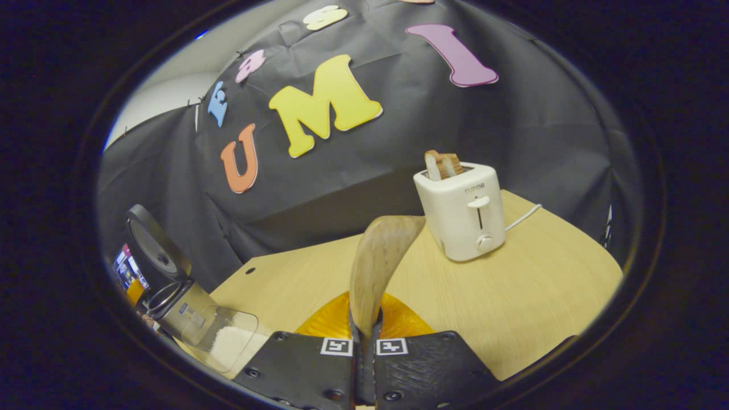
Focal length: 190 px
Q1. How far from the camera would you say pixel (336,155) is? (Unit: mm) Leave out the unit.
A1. 515

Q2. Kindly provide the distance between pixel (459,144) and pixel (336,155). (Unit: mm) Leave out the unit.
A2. 344

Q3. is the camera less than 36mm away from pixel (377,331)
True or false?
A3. false

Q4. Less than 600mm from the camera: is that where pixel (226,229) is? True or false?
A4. false

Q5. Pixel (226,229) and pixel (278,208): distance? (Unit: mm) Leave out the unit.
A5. 587

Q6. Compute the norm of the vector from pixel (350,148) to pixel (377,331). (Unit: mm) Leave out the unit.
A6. 508

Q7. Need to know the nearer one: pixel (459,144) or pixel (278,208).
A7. pixel (459,144)

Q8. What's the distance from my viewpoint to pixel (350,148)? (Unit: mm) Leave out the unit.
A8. 492

